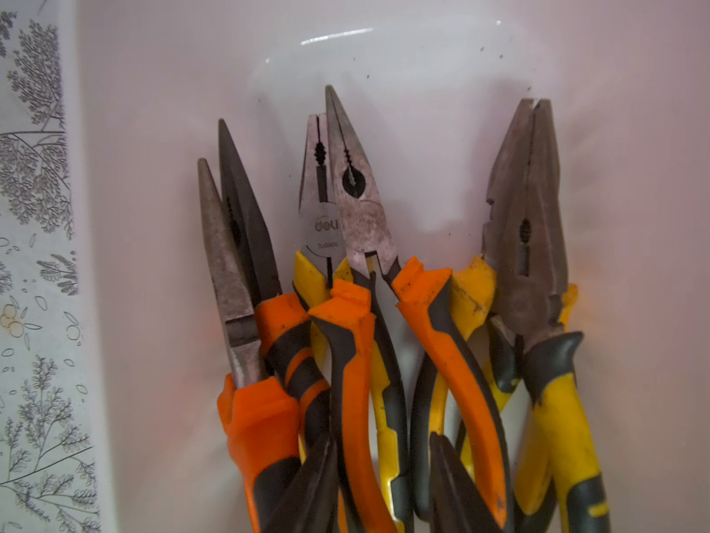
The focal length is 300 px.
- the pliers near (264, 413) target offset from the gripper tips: Left: 0.036 m, up: 0.017 m and back: 0.003 m
